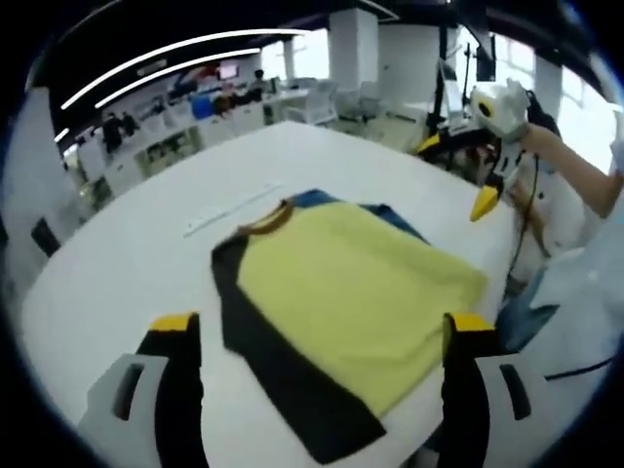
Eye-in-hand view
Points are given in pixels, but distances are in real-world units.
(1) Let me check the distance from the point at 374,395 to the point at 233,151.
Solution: Approximately 35.2 inches
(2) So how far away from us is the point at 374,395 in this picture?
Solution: Approximately 7.2 inches
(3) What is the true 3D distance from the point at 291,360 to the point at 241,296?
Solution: Approximately 4.8 inches
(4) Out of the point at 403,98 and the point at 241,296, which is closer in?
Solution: The point at 241,296
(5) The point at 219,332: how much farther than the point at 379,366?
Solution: Approximately 1.5 inches
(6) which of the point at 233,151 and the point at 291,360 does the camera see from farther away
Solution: The point at 233,151
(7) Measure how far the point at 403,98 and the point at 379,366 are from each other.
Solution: Approximately 193.6 inches
